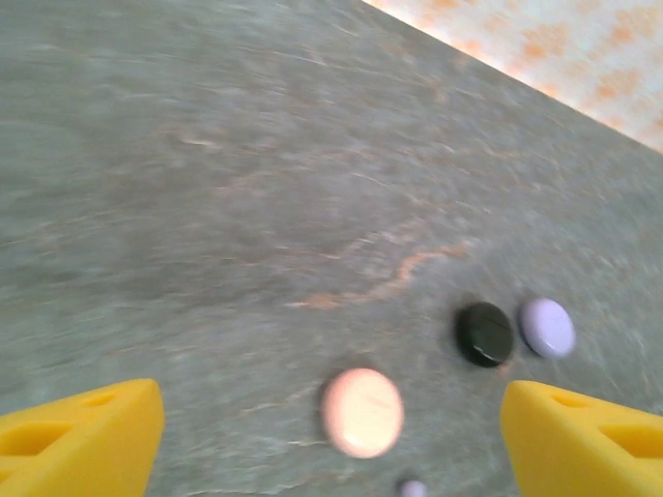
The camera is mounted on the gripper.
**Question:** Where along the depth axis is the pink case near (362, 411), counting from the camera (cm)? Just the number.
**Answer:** 23.0

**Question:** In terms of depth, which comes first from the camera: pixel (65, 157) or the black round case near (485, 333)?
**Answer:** pixel (65, 157)

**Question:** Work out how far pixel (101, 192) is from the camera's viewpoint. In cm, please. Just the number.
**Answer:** 22.6

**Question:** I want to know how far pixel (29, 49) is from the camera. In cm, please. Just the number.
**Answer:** 23.4

